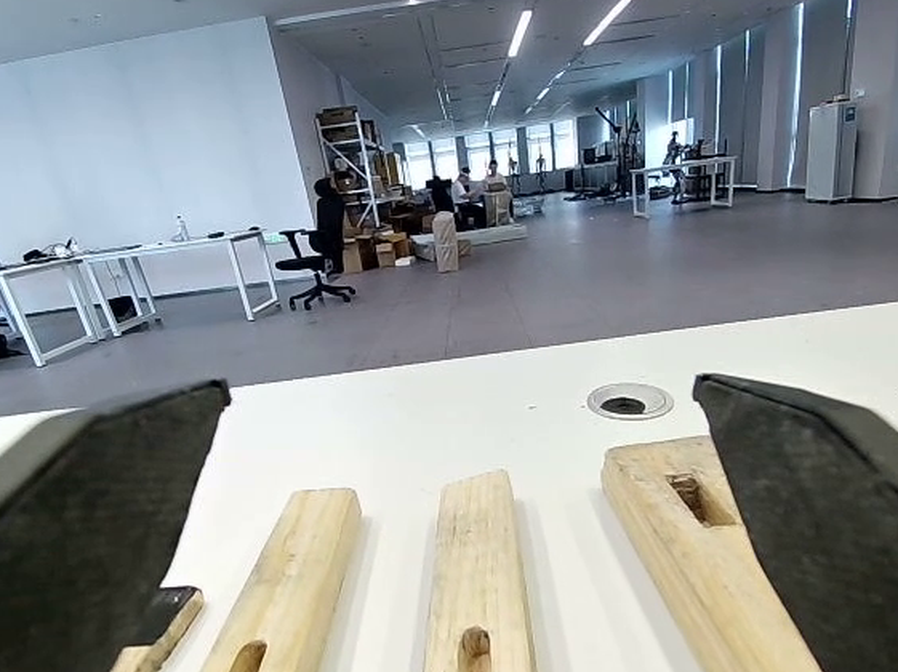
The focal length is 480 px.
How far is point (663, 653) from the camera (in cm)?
17.5
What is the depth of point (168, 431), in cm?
7.7
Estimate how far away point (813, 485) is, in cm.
6.4
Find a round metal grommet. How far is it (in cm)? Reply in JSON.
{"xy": [617, 400], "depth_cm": 38.8}
